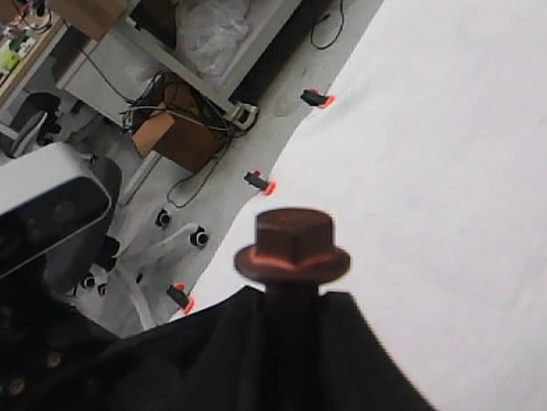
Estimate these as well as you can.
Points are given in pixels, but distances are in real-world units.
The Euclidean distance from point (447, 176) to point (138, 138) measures 7 feet.
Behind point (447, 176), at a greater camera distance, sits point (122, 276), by 6 feet.
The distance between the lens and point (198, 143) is 9 feet.
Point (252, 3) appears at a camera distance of 9 feet.
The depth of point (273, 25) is 8 feet.
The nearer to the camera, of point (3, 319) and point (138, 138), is point (3, 319).
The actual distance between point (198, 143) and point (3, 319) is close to 8 feet.
